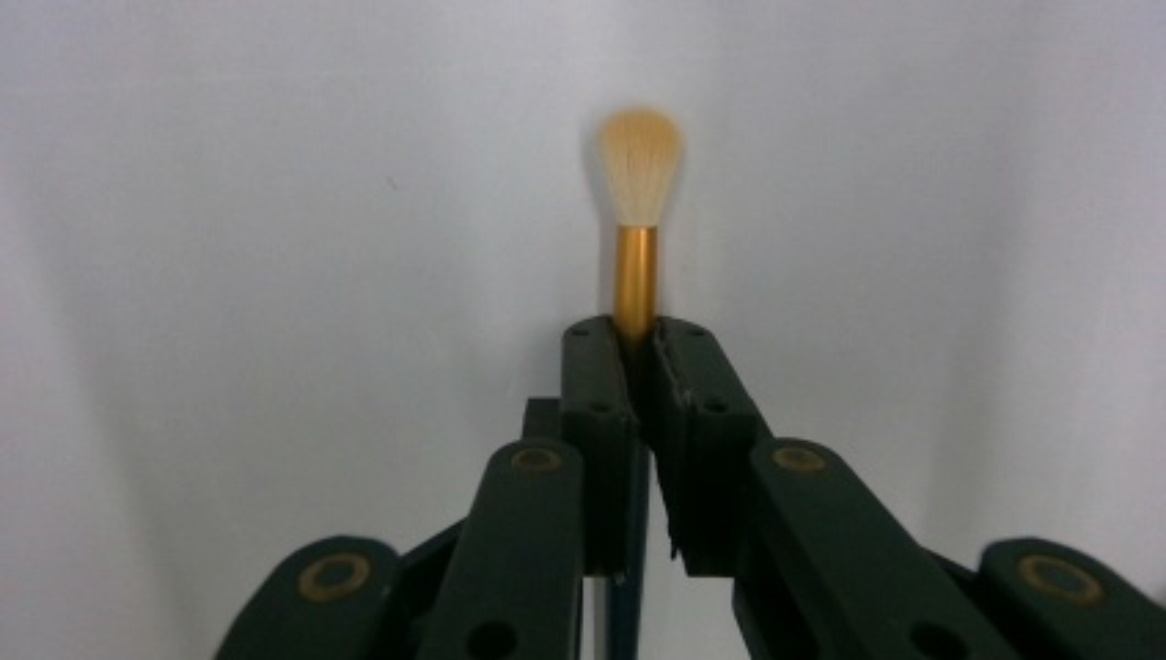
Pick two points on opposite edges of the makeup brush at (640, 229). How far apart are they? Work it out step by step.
True size: about 3.8 cm
Edge pixels: (640, 108), (640, 347)
Size in pixels = 347 - 108 = 239 px
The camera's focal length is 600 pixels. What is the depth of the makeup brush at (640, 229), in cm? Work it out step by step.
Depth = focal length * true size / size in pixels = 600 * 3.8 / 239 = 9.5 cm
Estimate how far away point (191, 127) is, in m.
0.094
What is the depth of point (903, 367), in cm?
11.1
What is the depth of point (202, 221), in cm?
9.9
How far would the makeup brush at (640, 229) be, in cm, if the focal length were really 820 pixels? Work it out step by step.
Depth = focal length * true size / size in pixels = 820 * 3.8 / 239 = 13.0 cm
